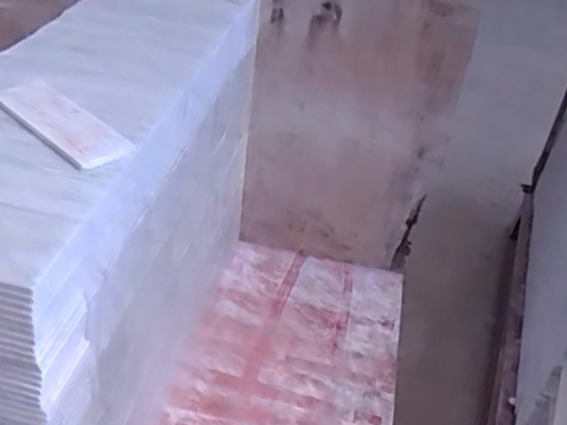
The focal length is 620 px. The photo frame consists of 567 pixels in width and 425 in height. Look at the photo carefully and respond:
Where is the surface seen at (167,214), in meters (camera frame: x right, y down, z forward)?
(-0.191, 0.003, 1.022)

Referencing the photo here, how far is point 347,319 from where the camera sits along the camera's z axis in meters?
1.606

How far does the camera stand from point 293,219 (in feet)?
5.721

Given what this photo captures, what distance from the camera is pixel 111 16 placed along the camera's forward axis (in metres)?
1.229

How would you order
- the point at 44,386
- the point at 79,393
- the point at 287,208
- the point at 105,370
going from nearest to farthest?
the point at 44,386, the point at 79,393, the point at 105,370, the point at 287,208

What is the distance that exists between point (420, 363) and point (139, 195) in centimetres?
130.7

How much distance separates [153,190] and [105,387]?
0.959 ft

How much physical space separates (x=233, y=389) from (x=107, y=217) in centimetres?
75.7

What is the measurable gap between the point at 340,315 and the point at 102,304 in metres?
0.903

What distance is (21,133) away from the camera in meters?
0.823

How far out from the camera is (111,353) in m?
0.877

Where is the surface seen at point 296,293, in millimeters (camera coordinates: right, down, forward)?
(35, 215, 1652)

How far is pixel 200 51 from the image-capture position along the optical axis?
43.53 inches

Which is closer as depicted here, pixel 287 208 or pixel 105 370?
pixel 105 370

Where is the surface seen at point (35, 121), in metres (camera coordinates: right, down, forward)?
(-0.331, -0.121, 0.836)

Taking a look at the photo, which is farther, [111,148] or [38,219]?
[111,148]

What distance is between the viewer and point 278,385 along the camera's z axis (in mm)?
1408

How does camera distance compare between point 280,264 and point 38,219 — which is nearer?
point 38,219

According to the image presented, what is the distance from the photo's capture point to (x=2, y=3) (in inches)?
61.33

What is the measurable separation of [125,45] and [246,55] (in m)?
0.324

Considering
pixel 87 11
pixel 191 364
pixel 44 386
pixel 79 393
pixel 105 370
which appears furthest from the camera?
pixel 191 364

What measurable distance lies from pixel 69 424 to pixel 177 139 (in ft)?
1.449

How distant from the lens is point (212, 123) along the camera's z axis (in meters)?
1.173
